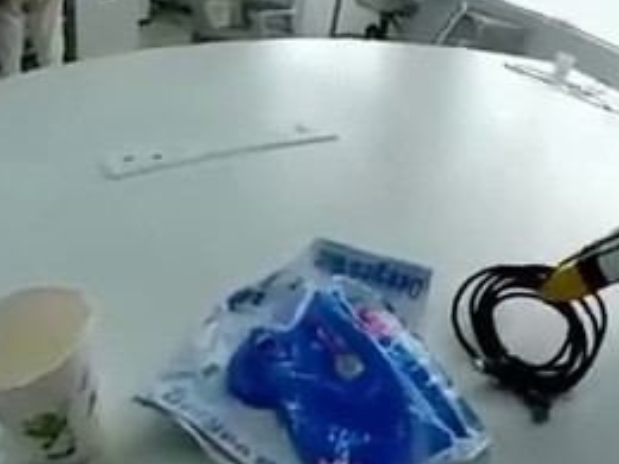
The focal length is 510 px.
The distance between the lens and point x=591, y=358 is 32.6 cm.
Looking through the camera, point x=236, y=222 is about 45.0 cm away.
The distance between the lens and point x=474, y=67 is 126.7 cm.
Point x=615, y=1 lies at roughly 204.7 cm from the camera.
The distance between the camera and point x=360, y=120 comes out to 71.9 cm.
The distance between the lens and point x=608, y=291 is 43.4 cm.
A straight line from point x=615, y=1 to point x=360, y=120 would be 223.5 cm long.
